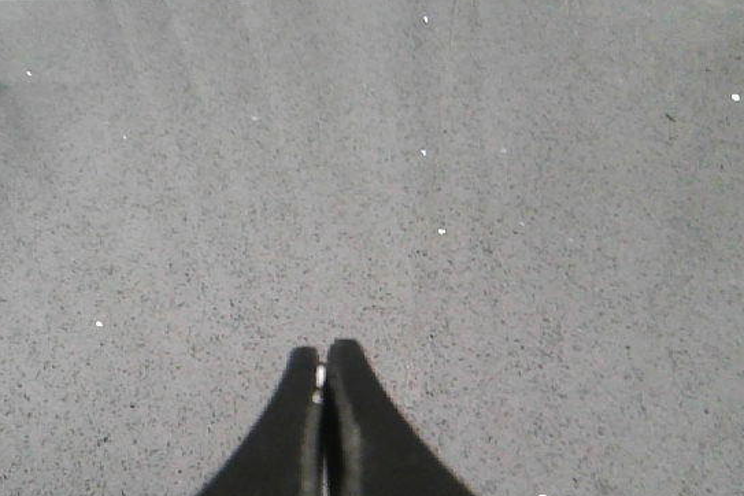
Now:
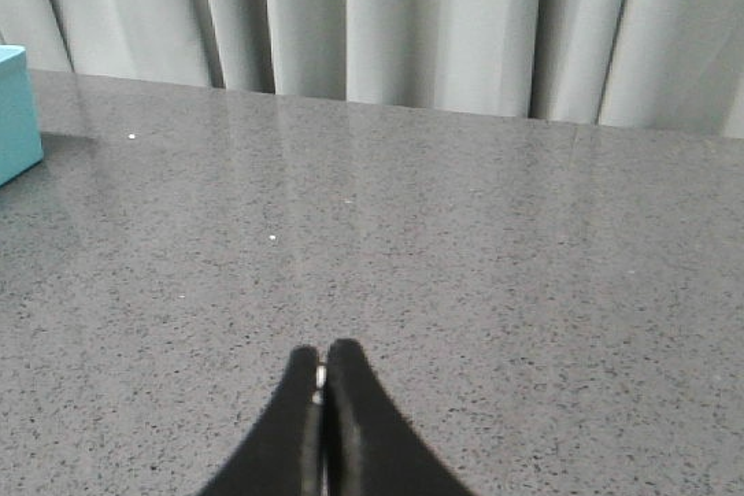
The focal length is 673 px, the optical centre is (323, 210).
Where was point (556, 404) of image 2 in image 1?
[446, 288]
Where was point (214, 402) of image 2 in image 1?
[170, 339]
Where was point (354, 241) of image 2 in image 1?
[265, 161]
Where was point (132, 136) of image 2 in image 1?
[29, 73]
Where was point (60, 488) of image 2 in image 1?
[61, 438]
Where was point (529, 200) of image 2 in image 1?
[416, 89]
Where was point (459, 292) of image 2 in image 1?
[362, 197]
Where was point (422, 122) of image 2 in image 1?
[312, 12]
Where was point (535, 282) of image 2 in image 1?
[424, 176]
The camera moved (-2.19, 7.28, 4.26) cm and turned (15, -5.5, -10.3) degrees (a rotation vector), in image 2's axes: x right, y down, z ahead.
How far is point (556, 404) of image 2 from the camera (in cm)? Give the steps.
In image 1: (446, 288)
Lens distortion: small
Corrected for the turn = (446, 288) rotated by (-15, 5.5, 10.3) degrees = (491, 510)
Shift in y = 510 - 404 = 106 px
Pixels from centre = 510 - 210 = 300 px
Depth = (focal length * move down - pixels from centre * move ahead) / shift = (673 * 7.28 - 300 * 4.26) / 106 = (4899.44 - 1278) / 106 = 3621.44 / 106 = 34.2 cm
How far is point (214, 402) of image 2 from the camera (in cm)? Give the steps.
In image 1: (170, 339)
Lens distortion: small
Corrected for the turn = (170, 339) rotated by (-15, 5.5, 10.3) degrees = (189, 504)
Shift in y = 504 - 402 = 102 px
Pixels from centre = 504 - 210 = 294 px
Depth = (focal length * move down - pixels from centre * move ahead) / shift = (673 * 7.28 - 294 * 4.26) / 102 = (4899.44 - 1252.44) / 102 = 3647 / 102 = 35.8 cm
